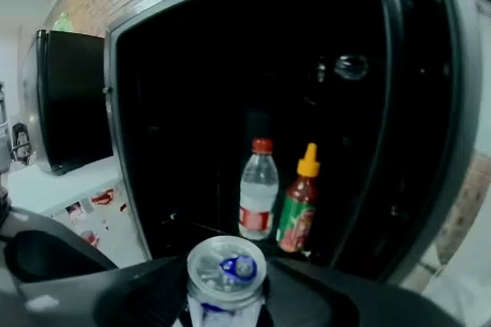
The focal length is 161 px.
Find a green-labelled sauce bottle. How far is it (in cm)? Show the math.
Position in the image: (298, 203)
Opposite edges: (285, 193), (315, 201)
Size in the image = sqrt((315 - 285)^2 + (201 - 193)^2) = 31 px
True size: about 4.6 cm
Distance from the camera = focal length * true size / size in the image = 161 * 4.6 / 31 = 23.9 cm
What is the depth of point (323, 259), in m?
0.187
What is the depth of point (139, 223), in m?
0.282
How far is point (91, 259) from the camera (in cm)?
9.4
